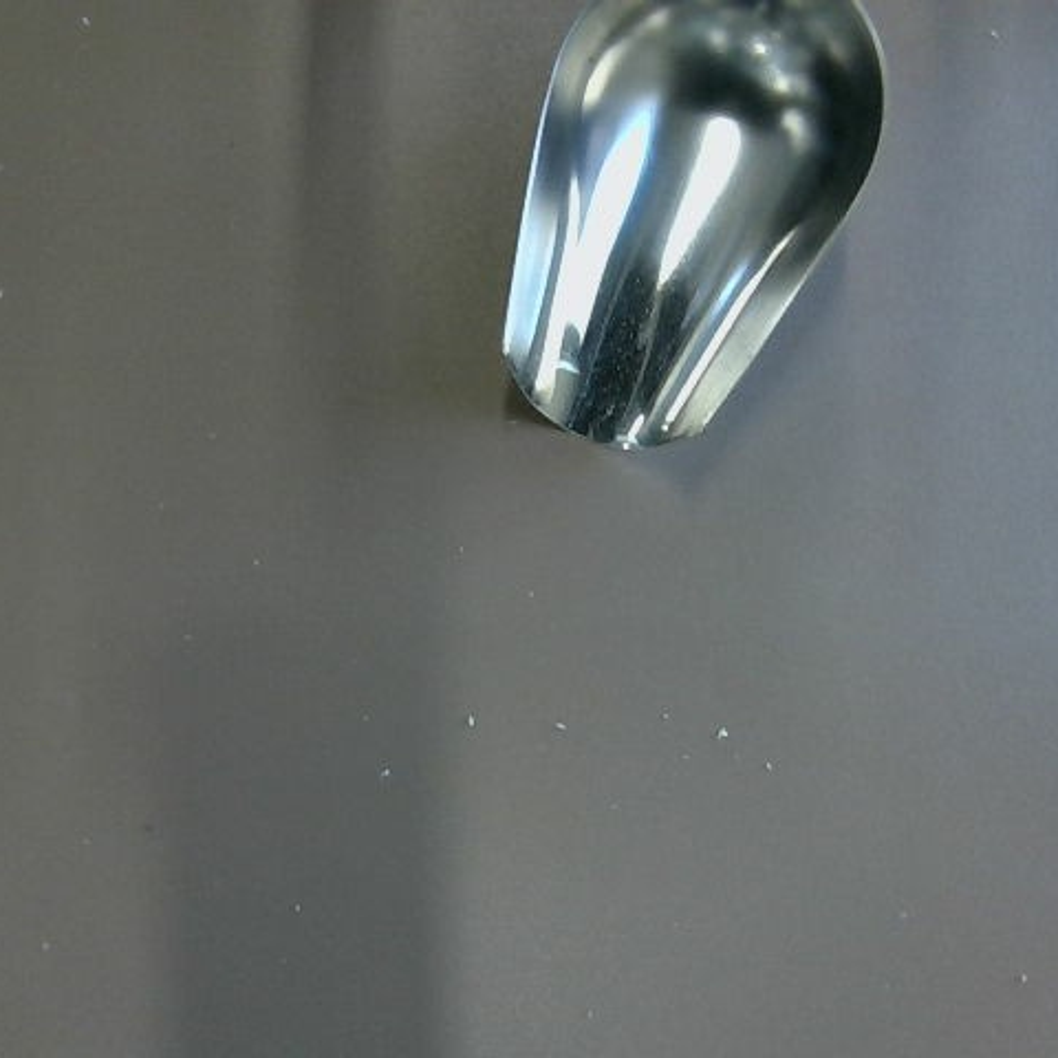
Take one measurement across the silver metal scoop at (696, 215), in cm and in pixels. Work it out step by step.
Real size ≈ 9.3 cm
Endpoints: (528, 182), (829, 242)
Apparent size = √((829 - 528)² + (242 - 182)²) = 307 px
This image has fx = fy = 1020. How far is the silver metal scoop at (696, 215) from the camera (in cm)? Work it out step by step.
Distance from the camera = focal length · real size / apparent size = 1020 · 9.3 / 307 = 30.9 cm
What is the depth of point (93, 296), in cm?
33.5
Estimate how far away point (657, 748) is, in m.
0.326
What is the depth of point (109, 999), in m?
0.327
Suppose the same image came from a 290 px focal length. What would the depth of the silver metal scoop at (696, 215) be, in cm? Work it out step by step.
Distance from the camera = focal length · real size / apparent size = 290 · 9.3 / 307 = 8.8 cm
